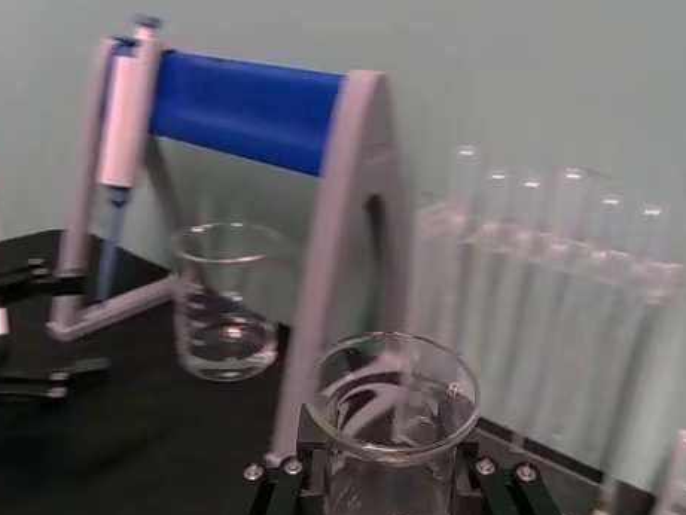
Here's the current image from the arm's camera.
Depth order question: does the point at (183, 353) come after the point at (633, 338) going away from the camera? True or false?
True.
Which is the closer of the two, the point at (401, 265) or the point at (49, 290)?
point at (49, 290)
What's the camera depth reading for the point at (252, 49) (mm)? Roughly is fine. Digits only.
534
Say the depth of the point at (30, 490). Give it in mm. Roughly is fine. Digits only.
391
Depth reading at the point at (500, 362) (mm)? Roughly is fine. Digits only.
462
